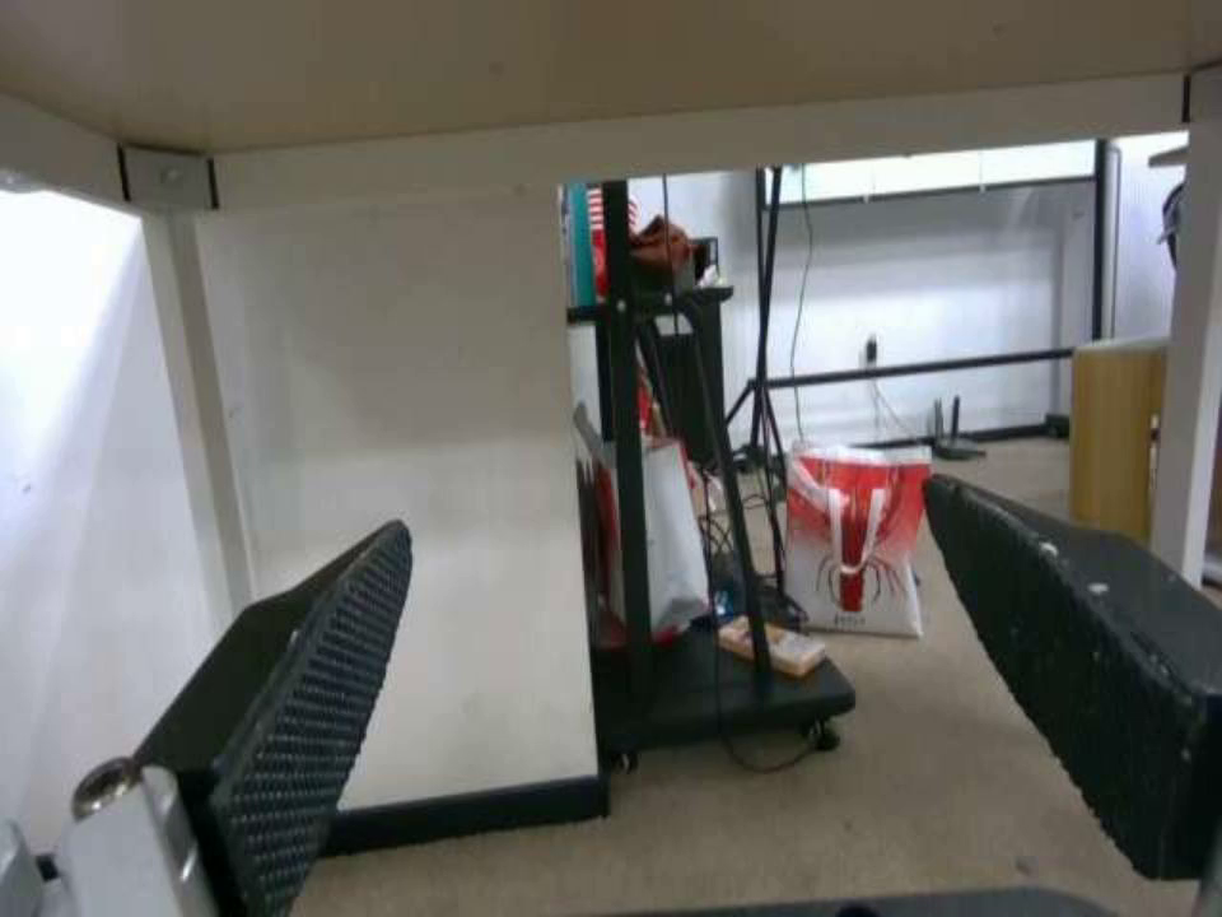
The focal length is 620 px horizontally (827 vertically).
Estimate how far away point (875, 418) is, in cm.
304.9
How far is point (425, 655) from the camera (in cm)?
88.2
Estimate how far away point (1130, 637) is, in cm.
7.9
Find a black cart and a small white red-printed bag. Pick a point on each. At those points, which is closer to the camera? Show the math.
Black cart: at (712, 675), depth: about 108.3 cm
Small white red-printed bag: at (856, 541), depth: about 132.0 cm
Compare the depths: 108.3 < 132.0
Answer: black cart
